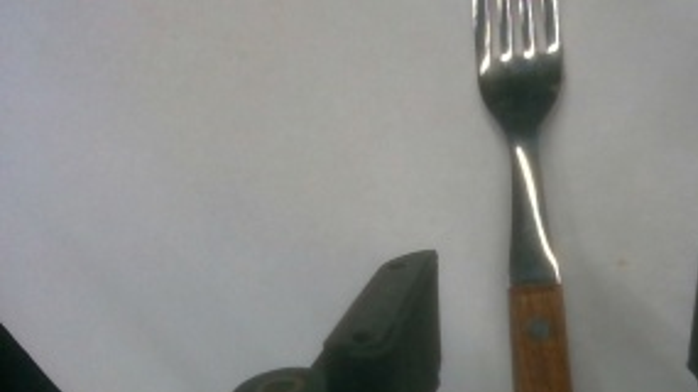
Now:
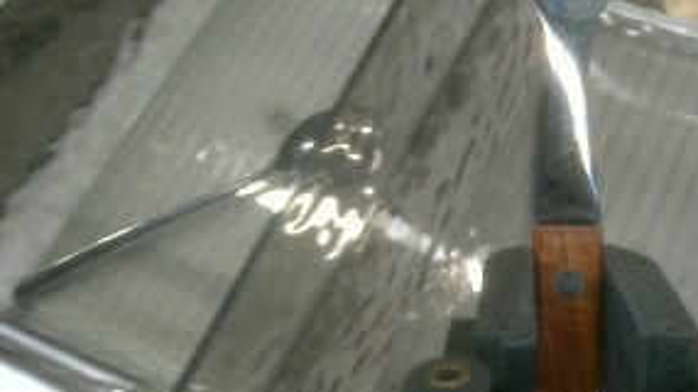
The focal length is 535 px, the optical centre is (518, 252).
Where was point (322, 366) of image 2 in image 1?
out of view
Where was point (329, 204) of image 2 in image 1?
out of view
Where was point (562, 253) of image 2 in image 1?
moved
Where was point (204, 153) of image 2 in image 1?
out of view
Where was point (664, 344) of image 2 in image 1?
on the gripper
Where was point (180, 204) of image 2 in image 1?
out of view
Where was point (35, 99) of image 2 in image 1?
out of view
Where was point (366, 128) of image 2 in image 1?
out of view
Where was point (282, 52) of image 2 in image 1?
out of view
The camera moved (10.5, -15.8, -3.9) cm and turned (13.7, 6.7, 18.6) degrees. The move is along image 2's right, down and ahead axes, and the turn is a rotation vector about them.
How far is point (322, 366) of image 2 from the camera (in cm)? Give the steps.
In image 1: out of view, so can't triangulate
Depth by eye ≈ 16.8 cm
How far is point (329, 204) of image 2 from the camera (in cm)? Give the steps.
In image 1: out of view, so can't triangulate
Depth by eye ≈ 18.6 cm
